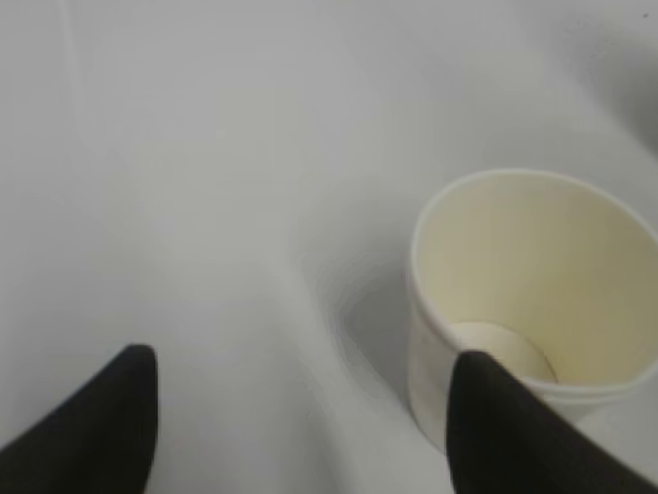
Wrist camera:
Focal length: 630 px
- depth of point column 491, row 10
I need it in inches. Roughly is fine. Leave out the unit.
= 15
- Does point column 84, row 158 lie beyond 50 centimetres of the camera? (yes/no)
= no
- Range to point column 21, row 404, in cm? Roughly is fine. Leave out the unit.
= 23
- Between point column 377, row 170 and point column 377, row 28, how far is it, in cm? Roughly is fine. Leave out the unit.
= 12
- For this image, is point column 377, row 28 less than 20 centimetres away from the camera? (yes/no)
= no
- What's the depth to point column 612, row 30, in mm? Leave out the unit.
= 377
